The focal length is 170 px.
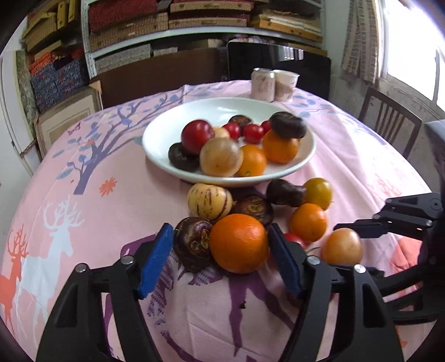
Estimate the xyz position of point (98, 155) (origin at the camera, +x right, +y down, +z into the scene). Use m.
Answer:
(-0.228, -0.052, 0.260)

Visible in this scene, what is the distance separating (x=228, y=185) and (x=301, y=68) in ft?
4.479

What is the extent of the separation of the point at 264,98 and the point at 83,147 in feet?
1.513

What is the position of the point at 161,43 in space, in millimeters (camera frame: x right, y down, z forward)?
(-403, -975, 839)

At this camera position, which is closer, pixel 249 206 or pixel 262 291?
pixel 262 291

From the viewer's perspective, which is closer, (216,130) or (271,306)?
(271,306)

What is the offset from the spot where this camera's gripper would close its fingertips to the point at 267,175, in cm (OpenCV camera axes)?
(4.4, -4.2, 2.3)

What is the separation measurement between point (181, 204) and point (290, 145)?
0.471 feet

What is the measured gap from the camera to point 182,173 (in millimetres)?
160

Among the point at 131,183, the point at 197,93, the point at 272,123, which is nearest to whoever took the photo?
the point at 272,123

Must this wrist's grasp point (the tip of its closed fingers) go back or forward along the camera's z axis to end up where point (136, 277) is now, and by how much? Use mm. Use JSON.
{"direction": "back", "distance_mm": 67}

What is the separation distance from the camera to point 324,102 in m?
0.402

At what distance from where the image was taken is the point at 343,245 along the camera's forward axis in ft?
0.354

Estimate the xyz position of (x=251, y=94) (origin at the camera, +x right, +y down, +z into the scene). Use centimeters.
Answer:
(8.7, -23.9, 41.3)

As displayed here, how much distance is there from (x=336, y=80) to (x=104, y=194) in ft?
5.902

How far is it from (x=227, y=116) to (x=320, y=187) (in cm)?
23.1

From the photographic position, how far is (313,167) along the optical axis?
21.7 centimetres

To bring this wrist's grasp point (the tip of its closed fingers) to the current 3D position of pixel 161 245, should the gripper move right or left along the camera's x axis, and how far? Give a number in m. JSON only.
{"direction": "left", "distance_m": 0.033}

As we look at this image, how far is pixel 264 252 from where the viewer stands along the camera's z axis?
0.363ft

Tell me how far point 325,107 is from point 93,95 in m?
1.216

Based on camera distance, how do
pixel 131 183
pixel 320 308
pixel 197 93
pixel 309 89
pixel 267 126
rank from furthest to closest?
pixel 309 89 > pixel 197 93 > pixel 267 126 > pixel 131 183 > pixel 320 308

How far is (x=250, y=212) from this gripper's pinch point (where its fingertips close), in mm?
34

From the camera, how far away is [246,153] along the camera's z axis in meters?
0.173

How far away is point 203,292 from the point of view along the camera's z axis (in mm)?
117

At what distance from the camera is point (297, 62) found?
95.8 centimetres

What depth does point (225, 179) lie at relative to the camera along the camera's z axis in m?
0.152

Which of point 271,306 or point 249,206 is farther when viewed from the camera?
point 249,206
